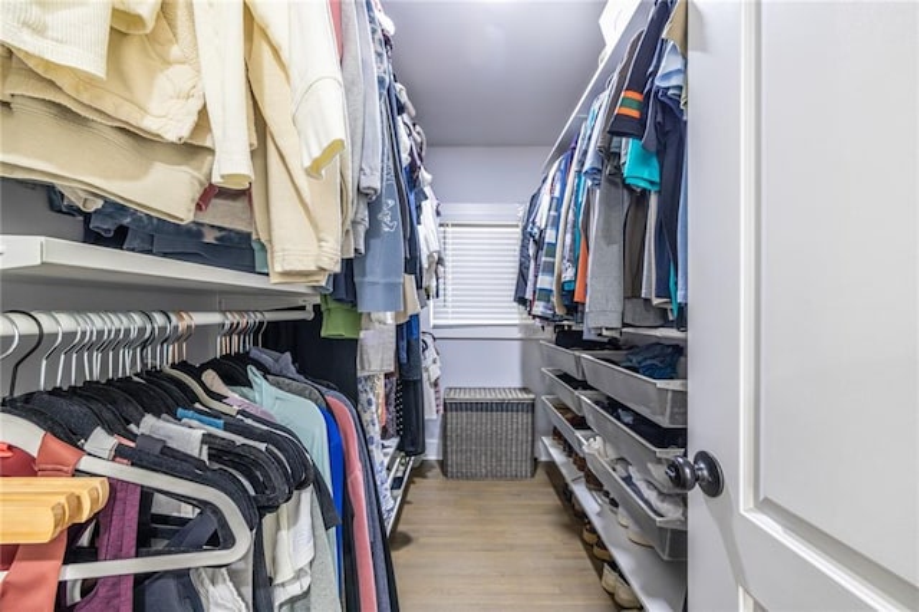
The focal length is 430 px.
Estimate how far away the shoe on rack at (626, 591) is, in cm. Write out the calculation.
Endpoints: (619, 577), (640, 609)
Physical span ≈ 13.7 cm
Span in pixels = √((640 - 619)² + (609 - 577)²) = 38 px
Depth = focal length × physical span / span in pixels = 430 × 13.7 / 38 = 155.0 cm
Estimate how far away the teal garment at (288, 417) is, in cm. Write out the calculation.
Endpoints: (234, 387), (329, 486)
Physical span ≈ 28.9 cm
Span in pixels = √((329 - 234)² + (486 - 387)²) = 137 px
Depth = focal length × physical span / span in pixels = 430 × 28.9 / 137 = 90.7 cm
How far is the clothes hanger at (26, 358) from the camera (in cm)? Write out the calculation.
Endpoints: (13, 310), (13, 396)
Physical span ≈ 10.0 cm
Span in pixels = 396 - 310 = 86 px
Depth = focal length × physical span / span in pixels = 430 × 10.0 / 86 = 50.0 cm
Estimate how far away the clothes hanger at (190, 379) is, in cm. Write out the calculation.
Endpoints: (183, 312), (212, 409)
Physical span ≈ 18.8 cm
Span in pixels = √((212 - 183)² + (409 - 312)²) = 101 px
Depth = focal length × physical span / span in pixels = 430 × 18.8 / 101 = 80.0 cm
